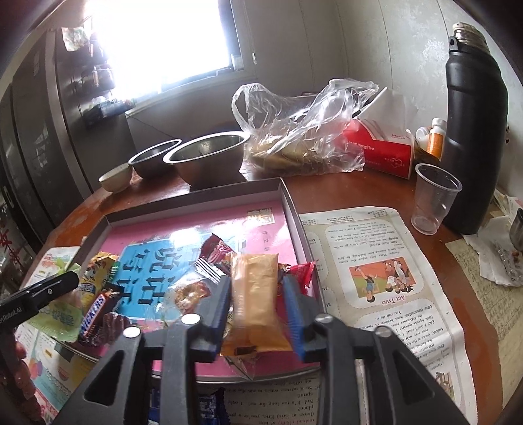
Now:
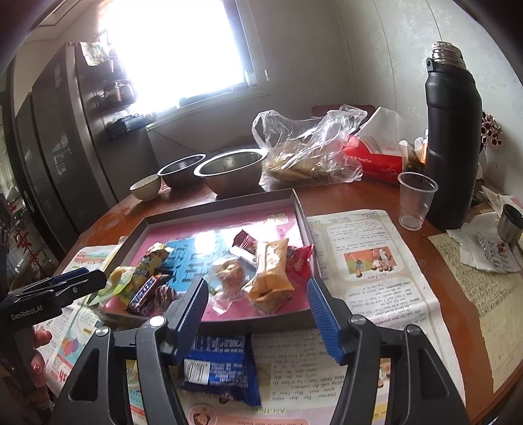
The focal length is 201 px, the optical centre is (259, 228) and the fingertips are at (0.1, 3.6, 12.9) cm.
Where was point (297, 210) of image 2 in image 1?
[287, 206]
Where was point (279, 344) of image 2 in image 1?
[264, 400]
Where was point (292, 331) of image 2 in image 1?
[281, 383]
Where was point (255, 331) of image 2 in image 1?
[230, 385]
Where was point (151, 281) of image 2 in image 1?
[100, 301]
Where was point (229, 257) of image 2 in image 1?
[193, 277]
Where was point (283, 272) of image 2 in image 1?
[273, 316]
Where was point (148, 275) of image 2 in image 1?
[95, 292]
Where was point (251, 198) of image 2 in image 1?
[229, 190]
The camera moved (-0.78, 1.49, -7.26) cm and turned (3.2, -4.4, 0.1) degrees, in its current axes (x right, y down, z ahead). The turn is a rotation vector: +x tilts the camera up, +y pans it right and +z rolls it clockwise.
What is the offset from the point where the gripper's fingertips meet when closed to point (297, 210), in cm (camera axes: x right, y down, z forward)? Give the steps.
Same point in image 1: (287, 206)
Lens distortion: small
With the camera's turn undone = (287, 206) rotated by (-3.2, 4.4, -0.1) degrees = (303, 217)
Parallax in y = 217 - 210 = 7 px, too small to triangulate
Depth ≈ 30.4 cm
Right of the camera ≈ 5.9 cm
Down from the camera ≈ -2.9 cm
From the fingertips = (right, down, depth) - fingertips = (5.9, -2.9, 30.4) - (0.1, 3.6, 12.9) = (5.8, -6.5, 17.5) cm
Is that point where the fingertips would close? no
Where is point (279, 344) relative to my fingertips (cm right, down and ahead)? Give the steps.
Same point in image 1: (264, 400)
Lens distortion: too large to triangulate
Depth ≈ 16.6 cm
Right of the camera ≈ 1.9 cm
Down from the camera ≈ 10.8 cm
From the fingertips = (right, down, depth) - fingertips = (1.9, 10.8, 16.6) - (0.1, 3.6, 12.9) = (1.8, 7.2, 3.7) cm
Is that point where the fingertips would close? no
